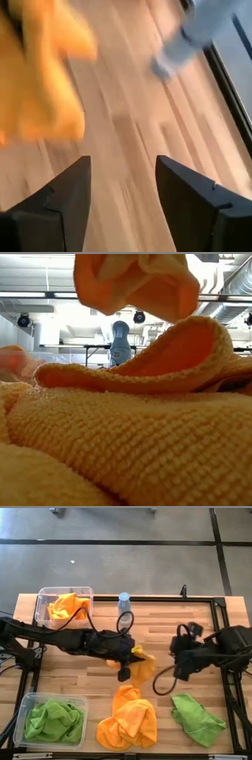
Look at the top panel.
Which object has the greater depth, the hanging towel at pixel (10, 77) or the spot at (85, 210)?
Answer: the hanging towel at pixel (10, 77)
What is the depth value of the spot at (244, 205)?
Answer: 6.5 centimeters
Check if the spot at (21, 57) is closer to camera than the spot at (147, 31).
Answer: yep
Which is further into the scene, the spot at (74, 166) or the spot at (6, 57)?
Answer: the spot at (6, 57)
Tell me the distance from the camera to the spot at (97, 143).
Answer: 41.7 centimeters
